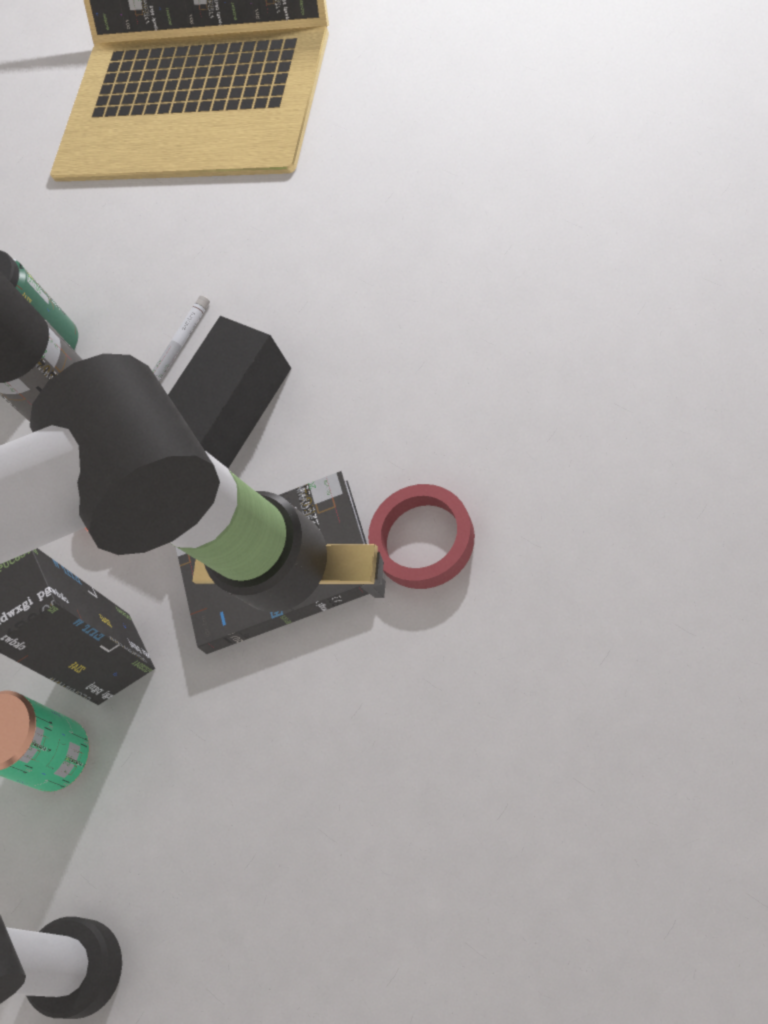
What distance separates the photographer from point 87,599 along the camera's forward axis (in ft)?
3.496

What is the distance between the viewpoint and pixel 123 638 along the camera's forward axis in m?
1.100

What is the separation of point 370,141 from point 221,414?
41.7 centimetres

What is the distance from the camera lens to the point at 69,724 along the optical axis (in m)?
1.101

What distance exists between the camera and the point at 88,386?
0.516 meters

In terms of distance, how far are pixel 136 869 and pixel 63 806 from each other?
0.340 feet

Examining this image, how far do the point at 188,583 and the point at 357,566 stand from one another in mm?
504

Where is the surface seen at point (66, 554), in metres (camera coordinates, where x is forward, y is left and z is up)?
(1.227, 0.342, -0.046)

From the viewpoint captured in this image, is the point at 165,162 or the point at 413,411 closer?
the point at 413,411

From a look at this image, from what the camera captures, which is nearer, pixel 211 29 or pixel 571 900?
pixel 571 900

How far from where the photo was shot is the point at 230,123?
141.0 cm

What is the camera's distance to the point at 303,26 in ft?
4.741

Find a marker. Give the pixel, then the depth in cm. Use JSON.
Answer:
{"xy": [180, 337], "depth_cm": 129.2}

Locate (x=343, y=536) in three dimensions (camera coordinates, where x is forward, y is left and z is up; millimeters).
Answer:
(1124, 40, -24)

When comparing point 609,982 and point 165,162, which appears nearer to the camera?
point 609,982

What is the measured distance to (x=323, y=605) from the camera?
3.648 ft

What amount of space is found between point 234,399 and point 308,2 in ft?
1.906

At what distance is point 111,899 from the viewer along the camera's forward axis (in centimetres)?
105.9
